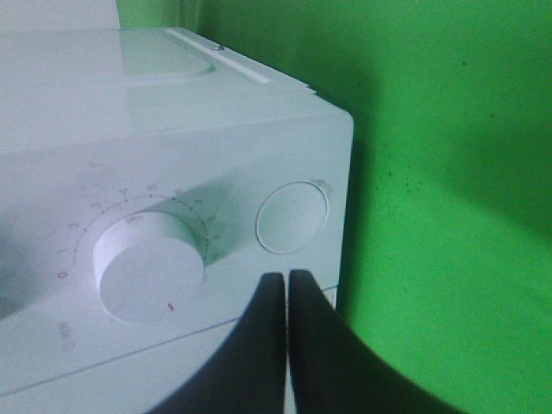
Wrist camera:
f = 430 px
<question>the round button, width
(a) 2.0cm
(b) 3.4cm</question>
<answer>(b) 3.4cm</answer>
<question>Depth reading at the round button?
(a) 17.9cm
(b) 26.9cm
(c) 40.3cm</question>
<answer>(a) 17.9cm</answer>
